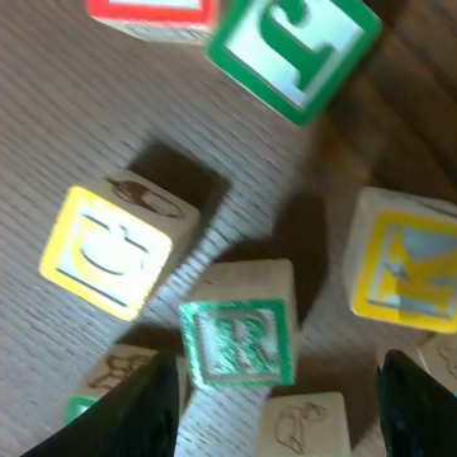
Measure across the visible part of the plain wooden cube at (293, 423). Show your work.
Physical span ≈ 3.0 cm
Edges: (259, 423), (347, 423)
Span in the image = 347 - 259 = 88 px
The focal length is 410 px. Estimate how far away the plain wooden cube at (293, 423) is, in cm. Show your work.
Distance from the camera = focal length · physical span / span in the image = 410 · 3.0 / 88 = 14.0 cm
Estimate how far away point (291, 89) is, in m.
0.10
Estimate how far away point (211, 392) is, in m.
0.16
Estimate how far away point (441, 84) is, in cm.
12.1
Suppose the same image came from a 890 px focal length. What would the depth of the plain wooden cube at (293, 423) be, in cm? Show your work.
Distance from the camera = focal length · physical span / span in the image = 890 · 3.0 / 88 = 30.3 cm
